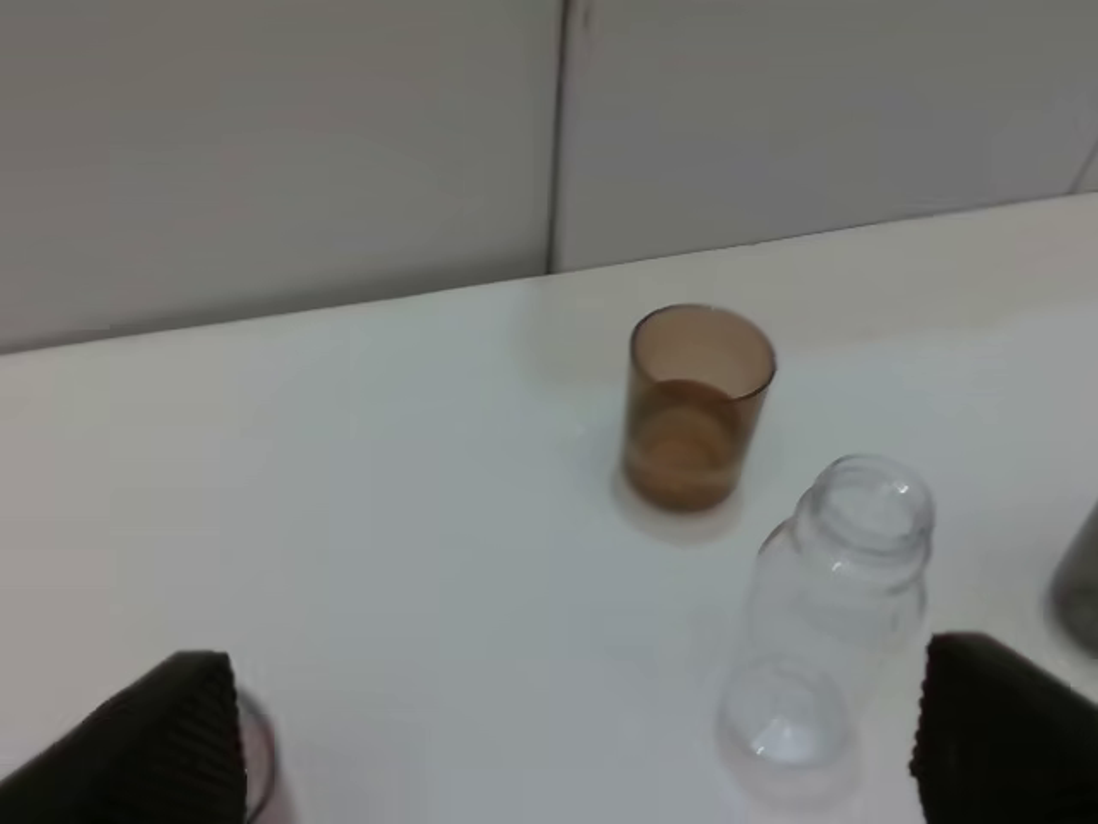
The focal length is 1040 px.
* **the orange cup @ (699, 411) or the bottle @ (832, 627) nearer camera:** bottle
